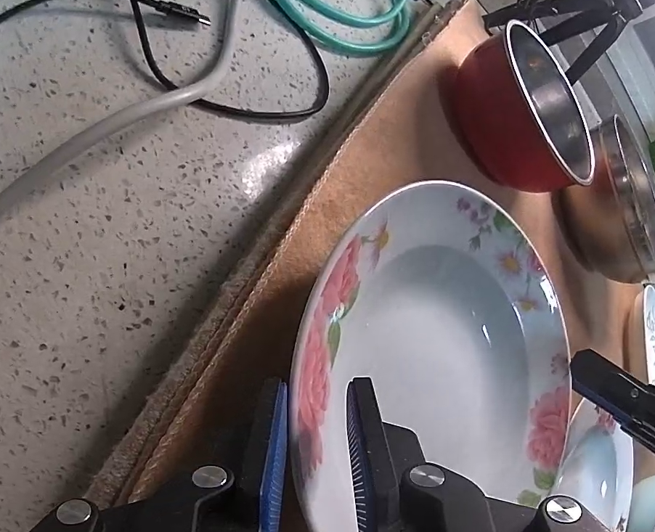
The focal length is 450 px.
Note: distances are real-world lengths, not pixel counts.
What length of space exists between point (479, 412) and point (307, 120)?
172 millimetres

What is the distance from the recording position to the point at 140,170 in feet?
0.54

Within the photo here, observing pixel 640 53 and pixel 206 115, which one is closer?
pixel 206 115

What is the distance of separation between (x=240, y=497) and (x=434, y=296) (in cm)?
13.6

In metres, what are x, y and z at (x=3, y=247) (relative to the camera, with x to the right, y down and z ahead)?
(-0.113, -0.007, 0.126)

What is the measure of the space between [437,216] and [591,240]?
19.5cm

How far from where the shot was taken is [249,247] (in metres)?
0.19

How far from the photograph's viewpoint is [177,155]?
17.6 centimetres

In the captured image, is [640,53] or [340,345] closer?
[340,345]

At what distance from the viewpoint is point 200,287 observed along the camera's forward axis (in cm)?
17.1

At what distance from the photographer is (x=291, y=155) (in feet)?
0.70

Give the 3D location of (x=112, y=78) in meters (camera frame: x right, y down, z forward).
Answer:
(-0.091, -0.081, 0.164)

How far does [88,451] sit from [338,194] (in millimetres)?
136

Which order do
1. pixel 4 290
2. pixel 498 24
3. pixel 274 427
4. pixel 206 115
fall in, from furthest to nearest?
pixel 498 24, pixel 206 115, pixel 4 290, pixel 274 427

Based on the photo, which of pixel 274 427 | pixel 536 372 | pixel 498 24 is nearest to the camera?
pixel 274 427

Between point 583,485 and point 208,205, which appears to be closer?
point 208,205

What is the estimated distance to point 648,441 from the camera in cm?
21.1

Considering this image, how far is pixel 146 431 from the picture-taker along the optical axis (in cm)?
11.8

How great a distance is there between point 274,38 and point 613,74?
20.93 inches

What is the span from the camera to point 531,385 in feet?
0.70

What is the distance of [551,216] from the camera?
0.31 metres

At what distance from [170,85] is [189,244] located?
0.239ft

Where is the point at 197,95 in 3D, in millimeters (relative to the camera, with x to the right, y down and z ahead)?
(-50, -66, 159)
